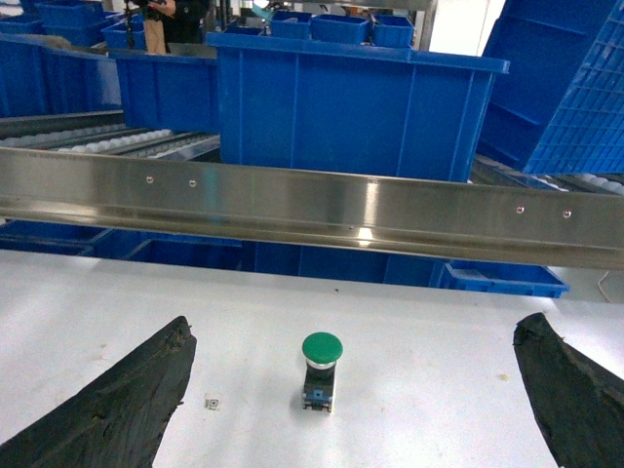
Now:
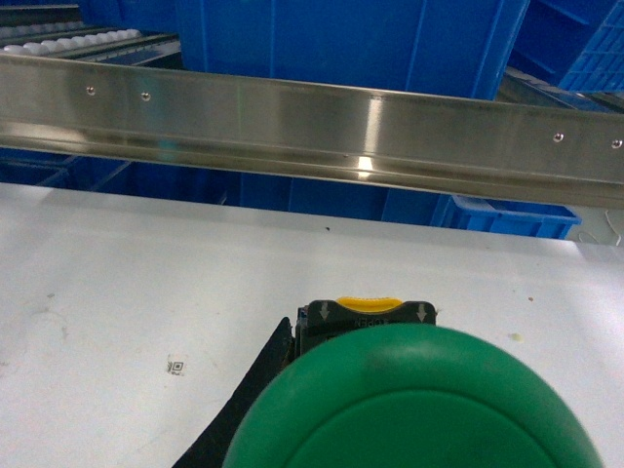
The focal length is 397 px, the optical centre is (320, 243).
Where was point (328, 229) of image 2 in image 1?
[337, 290]
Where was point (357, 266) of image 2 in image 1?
[363, 320]
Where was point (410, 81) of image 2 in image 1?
[400, 169]
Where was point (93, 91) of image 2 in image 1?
[151, 180]
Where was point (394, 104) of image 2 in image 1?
[388, 187]
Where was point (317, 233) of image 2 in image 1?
[327, 294]
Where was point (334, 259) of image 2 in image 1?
[343, 314]
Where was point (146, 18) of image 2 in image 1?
[178, 119]
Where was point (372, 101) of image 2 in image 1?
[371, 185]
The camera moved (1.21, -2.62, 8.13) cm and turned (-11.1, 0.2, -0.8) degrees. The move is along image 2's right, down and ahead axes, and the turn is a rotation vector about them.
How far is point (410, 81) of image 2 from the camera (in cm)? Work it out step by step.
Same point in image 1: (400, 169)
Lens distortion: small
With the camera's turn undone = (400, 169) rotated by (11.1, -0.2, 0.8) degrees = (405, 87)
Shift in y = 87 - 81 = 6 px, too small to triangulate
Depth ≈ 38.6 cm
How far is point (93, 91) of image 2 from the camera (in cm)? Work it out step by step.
Same point in image 1: (151, 180)
Lens distortion: small
With the camera's turn undone = (151, 180) rotated by (11.1, -0.2, 0.8) degrees = (142, 95)
Shift in x = 142 - 93 = 49 px
Pixels from centre = 142 - 320 = -178 px
Depth = (focal length × move right - pixels from centre × move ahead) / shift = (397 × 1.21 - (-178) × 8.13) / 49 = (480.37 - (-1447.14)) / 49 = 1927.51 / 49 = 39.3 cm
